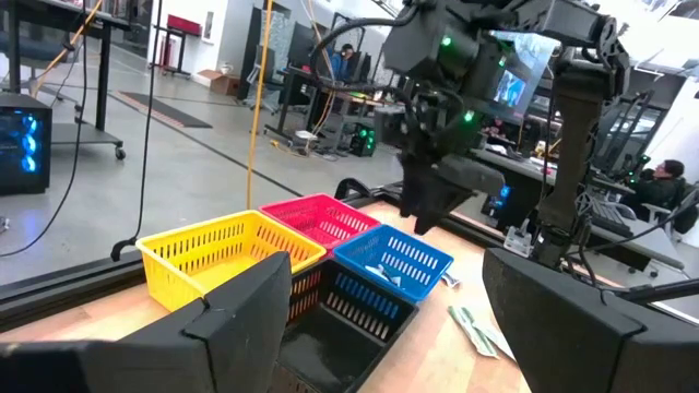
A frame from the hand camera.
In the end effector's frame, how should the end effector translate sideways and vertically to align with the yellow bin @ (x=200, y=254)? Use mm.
left: 167, down: 121

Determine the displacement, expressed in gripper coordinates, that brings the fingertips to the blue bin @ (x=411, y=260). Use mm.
right: 71, down: 194, forward: 344

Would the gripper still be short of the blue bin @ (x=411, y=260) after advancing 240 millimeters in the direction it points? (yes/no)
yes

